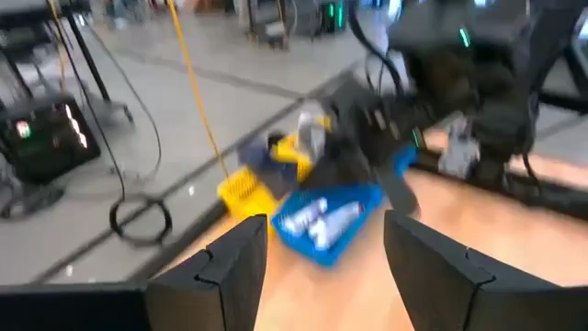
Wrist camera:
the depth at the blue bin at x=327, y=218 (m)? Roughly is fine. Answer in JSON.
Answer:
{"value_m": 0.5}
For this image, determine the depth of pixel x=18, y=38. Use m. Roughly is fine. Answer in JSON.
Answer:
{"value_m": 2.5}
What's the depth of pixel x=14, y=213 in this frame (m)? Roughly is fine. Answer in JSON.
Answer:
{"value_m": 1.7}
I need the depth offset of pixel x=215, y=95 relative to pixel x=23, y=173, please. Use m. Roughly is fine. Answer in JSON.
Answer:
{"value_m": 1.1}
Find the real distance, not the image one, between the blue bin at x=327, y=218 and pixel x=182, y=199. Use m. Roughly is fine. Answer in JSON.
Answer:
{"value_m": 1.5}
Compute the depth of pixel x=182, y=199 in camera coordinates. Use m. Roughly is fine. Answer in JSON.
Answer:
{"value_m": 1.8}
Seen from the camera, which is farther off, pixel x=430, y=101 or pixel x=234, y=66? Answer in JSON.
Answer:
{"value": "pixel x=234, y=66"}
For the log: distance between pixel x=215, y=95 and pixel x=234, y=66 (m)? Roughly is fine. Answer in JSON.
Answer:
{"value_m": 0.8}
